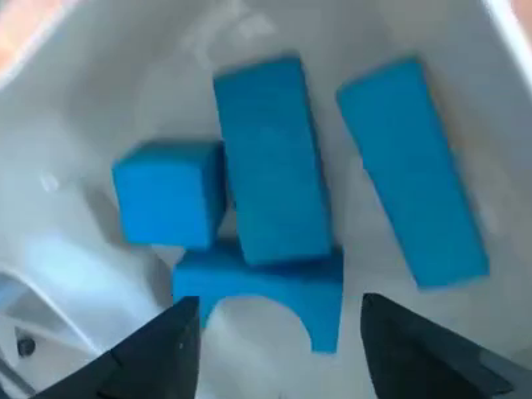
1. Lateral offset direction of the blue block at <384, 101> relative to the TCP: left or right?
Right
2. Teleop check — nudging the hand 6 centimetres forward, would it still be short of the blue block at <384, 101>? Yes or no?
No
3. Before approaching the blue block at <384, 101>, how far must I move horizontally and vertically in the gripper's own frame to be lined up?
Right 3.0 centimetres and up 5.0 centimetres
